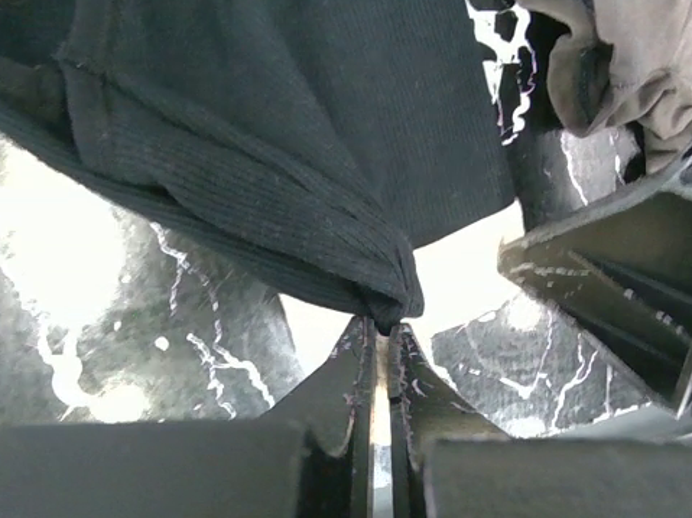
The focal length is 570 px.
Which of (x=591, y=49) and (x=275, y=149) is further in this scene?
(x=591, y=49)

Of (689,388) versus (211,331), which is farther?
(211,331)

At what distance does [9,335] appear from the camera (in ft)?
0.599

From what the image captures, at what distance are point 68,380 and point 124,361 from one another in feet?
0.059

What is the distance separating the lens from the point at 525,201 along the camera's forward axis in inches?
8.34

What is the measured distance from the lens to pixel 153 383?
197 millimetres

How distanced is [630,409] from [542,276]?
116mm

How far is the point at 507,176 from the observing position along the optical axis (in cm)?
20.1

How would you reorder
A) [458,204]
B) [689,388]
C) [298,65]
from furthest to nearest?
1. [458,204]
2. [298,65]
3. [689,388]

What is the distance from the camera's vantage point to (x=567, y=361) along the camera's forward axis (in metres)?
0.236

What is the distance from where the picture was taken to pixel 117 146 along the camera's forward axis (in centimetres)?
16.0

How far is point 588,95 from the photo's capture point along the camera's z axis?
0.200 m

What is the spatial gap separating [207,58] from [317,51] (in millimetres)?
32

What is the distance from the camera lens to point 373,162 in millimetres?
183

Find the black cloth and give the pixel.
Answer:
[220,101]

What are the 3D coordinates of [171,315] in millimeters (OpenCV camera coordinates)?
(-58, 19, 192)

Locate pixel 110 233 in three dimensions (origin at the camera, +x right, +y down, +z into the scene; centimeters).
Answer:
(-7.3, -0.8, 18.1)
